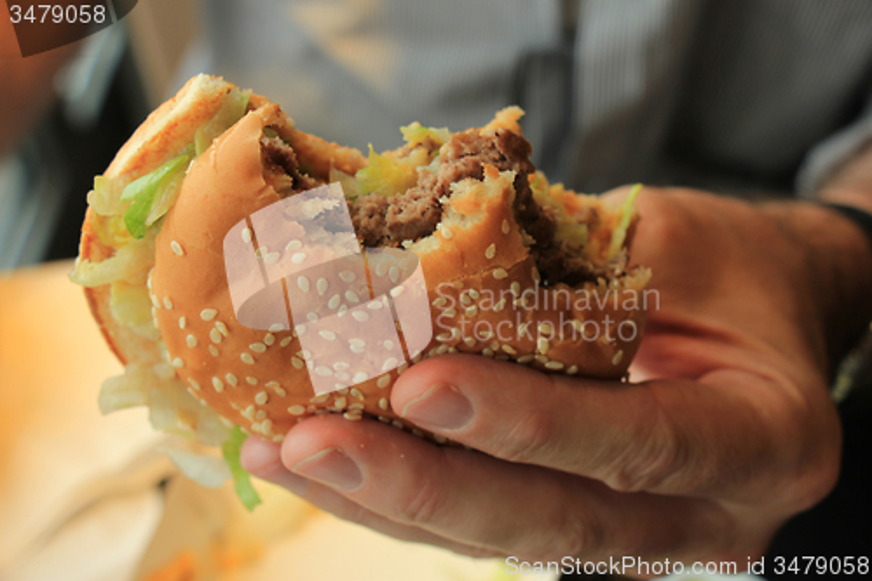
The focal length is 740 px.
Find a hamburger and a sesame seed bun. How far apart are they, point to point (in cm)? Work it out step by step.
Hamburger: pixel (337, 264), depth ≈ 13.5 cm
Sesame seed bun: pixel (274, 355), depth ≈ 14.5 cm
Difference in the image plane ≈ 2.2 cm
Depth difference = 14.5 - 13.5 = 1.0 cm
Total distance = √(difference in the image plane² + depth difference²) = √(2.2² + 1.0²) = 2.4 cm
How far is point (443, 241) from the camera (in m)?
0.135
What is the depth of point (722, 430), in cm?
16.4
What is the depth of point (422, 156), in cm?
15.1
